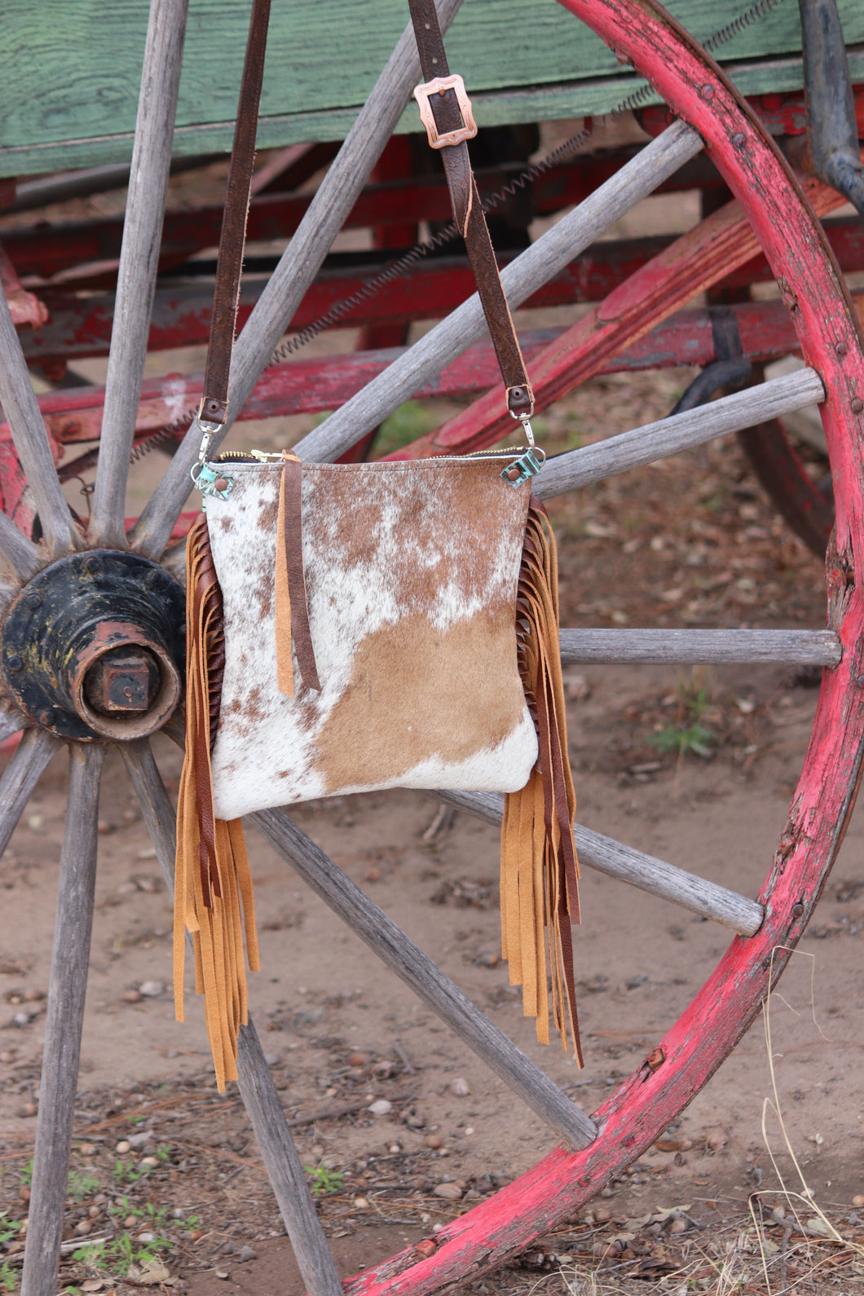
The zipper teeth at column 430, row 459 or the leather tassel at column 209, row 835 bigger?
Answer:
The leather tassel is the larger one.
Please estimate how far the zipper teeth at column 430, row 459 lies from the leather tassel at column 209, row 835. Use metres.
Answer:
Estimated: 0.32 meters.
